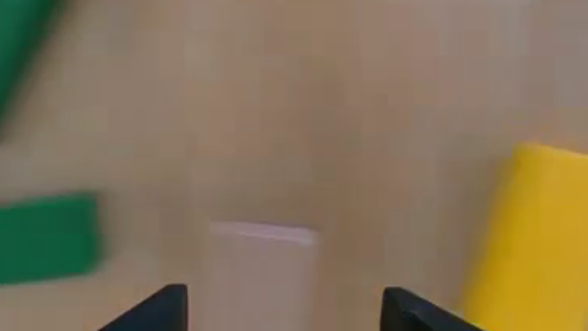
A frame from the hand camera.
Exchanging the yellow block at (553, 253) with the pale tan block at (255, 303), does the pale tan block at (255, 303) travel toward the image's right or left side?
Right.
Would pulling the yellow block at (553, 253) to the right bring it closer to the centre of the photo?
No.
